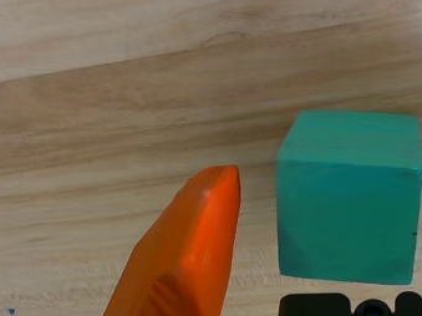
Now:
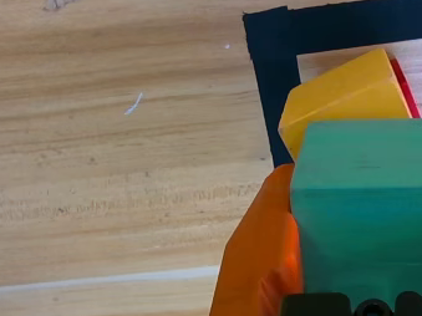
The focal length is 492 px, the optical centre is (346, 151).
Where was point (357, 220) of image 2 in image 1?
moved
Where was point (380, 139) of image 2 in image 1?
moved
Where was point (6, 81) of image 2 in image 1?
out of view
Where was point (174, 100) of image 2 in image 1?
out of view
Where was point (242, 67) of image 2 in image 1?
out of view
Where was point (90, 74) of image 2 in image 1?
out of view
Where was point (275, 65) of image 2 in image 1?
out of view
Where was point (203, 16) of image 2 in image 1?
out of view
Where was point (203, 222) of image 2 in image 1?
out of view
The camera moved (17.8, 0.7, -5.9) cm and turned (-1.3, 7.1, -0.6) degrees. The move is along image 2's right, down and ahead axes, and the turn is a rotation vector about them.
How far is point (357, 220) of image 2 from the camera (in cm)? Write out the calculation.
Match in image 1: it moved, so can't triangulate
Estimated depth ≈ 11.2 cm
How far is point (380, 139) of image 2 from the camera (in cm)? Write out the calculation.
Match in image 1: it moved, so can't triangulate
Estimated depth ≈ 12.7 cm
